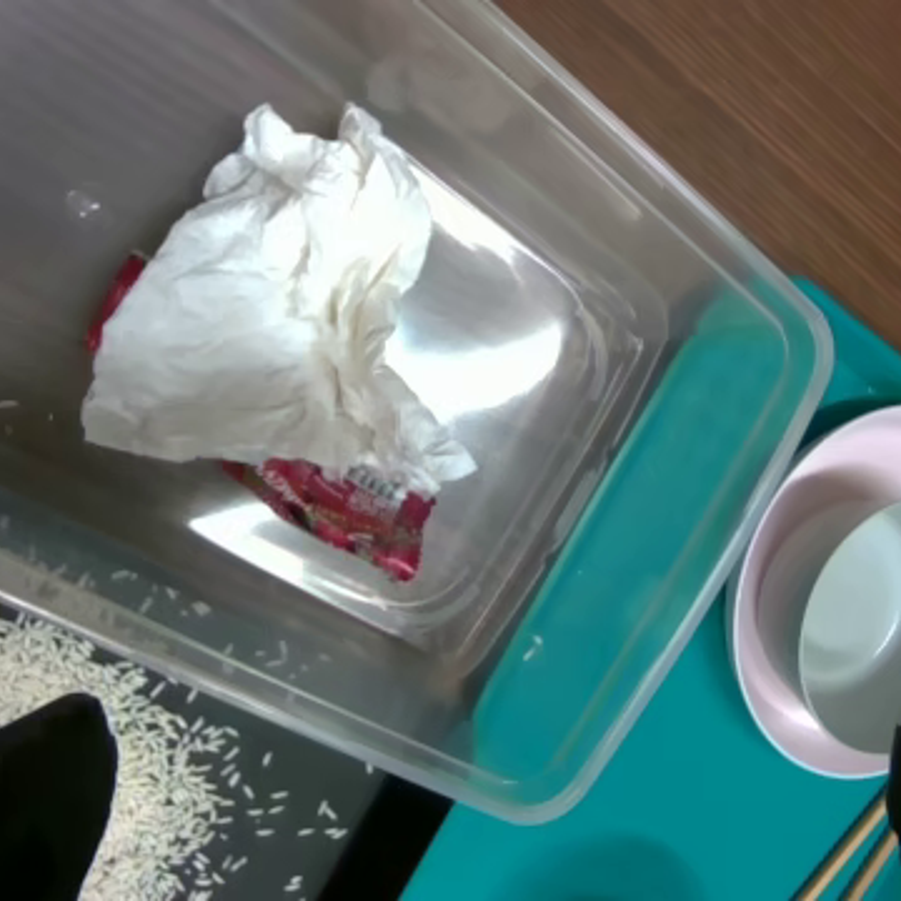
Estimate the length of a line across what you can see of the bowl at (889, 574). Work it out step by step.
Physical size ≈ 11.6 cm
Edges: (883, 506), (883, 752)
Size in pixels = 752 - 506 = 246 px
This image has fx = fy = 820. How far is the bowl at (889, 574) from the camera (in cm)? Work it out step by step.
Depth = focal length × physical size / size in pixels = 820 × 11.6 / 246 = 38.7 cm
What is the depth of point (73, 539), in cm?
28.5
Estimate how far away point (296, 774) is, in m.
0.326
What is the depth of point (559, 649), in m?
0.341
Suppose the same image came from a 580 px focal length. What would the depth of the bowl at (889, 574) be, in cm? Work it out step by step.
Depth = focal length × physical size / size in pixels = 580 × 11.6 / 246 = 27.3 cm
